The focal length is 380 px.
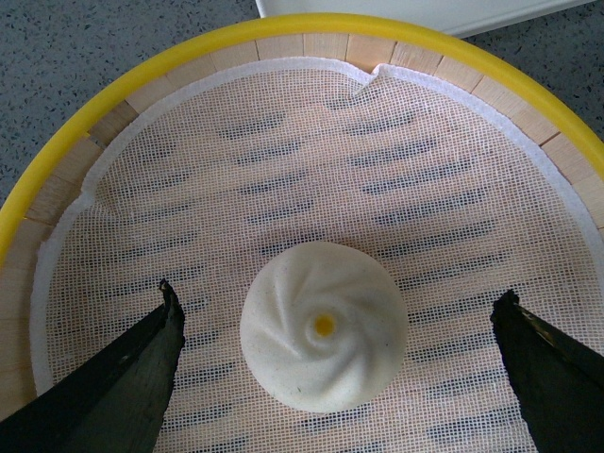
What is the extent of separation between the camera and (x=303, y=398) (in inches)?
4.40

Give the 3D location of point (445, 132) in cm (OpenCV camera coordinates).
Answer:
(5.8, -4.0, 15.1)

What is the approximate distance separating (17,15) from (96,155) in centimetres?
14.5

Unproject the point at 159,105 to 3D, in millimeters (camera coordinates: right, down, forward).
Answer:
(-52, -47, 137)

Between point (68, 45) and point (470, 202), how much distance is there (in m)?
0.219

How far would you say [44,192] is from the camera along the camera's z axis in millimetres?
124

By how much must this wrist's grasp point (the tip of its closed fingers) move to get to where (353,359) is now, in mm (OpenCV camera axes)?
(6, 15, 7)

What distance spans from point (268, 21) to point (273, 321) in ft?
0.334

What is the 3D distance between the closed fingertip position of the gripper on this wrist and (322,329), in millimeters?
10

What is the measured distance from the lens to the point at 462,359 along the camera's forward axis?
0.457ft

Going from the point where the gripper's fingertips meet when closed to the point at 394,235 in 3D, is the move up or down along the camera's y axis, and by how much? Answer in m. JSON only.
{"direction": "up", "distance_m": 0.020}

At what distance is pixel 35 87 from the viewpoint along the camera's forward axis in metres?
0.197

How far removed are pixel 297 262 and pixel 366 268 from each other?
0.022m

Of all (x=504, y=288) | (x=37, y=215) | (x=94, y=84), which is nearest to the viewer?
(x=37, y=215)

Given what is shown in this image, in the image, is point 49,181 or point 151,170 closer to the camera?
point 49,181

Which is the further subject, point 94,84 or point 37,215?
point 94,84

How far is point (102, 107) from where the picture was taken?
12.6cm

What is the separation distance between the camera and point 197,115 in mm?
148

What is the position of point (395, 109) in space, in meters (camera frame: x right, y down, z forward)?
(0.039, -0.050, 0.154)

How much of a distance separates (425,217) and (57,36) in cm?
21.5

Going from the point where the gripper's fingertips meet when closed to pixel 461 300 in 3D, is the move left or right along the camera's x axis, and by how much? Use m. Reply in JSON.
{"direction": "right", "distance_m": 0.053}

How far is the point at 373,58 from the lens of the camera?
140 mm

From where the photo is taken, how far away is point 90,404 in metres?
0.062

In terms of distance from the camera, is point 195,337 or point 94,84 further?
point 94,84

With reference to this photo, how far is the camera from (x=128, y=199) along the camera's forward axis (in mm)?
149

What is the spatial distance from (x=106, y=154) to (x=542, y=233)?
0.545 ft

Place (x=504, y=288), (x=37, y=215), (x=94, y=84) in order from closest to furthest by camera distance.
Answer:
(x=37, y=215)
(x=504, y=288)
(x=94, y=84)
